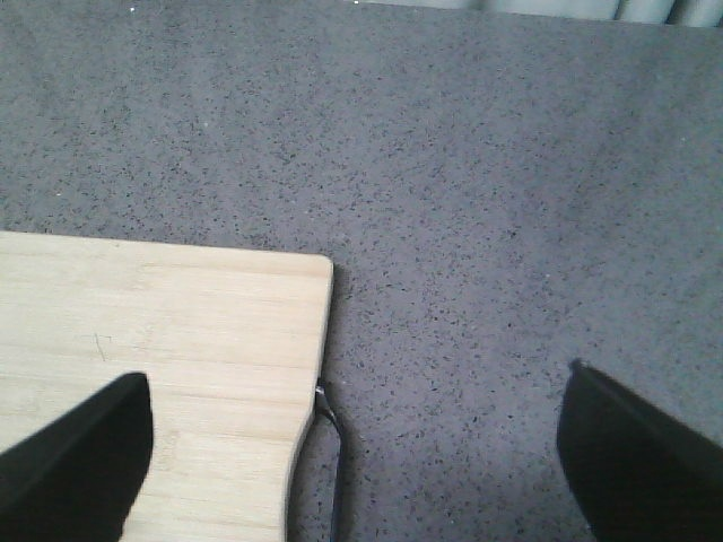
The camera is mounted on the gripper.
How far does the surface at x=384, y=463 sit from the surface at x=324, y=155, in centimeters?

23.5 centimeters

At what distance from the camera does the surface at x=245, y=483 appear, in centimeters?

27.2 centimeters

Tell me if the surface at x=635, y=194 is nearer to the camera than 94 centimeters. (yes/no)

Yes

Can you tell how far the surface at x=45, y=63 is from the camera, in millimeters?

491 millimeters

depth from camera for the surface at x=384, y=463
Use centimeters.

29.4 centimeters

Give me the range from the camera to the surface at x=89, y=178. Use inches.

16.2 inches

